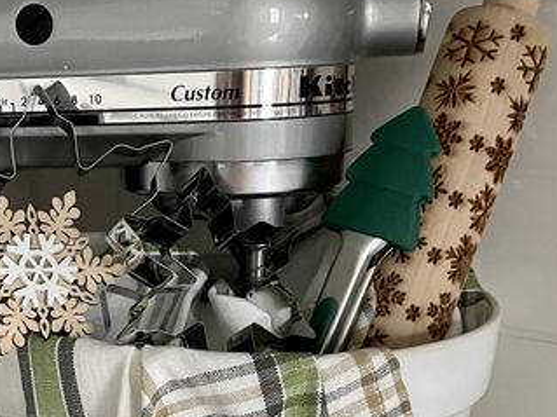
Input: Please estimate how far the wooden rolling pin @ (479, 107) lies from the green silicone spatula @ (374, 218). Report lengths in cm.
Output: 8.5
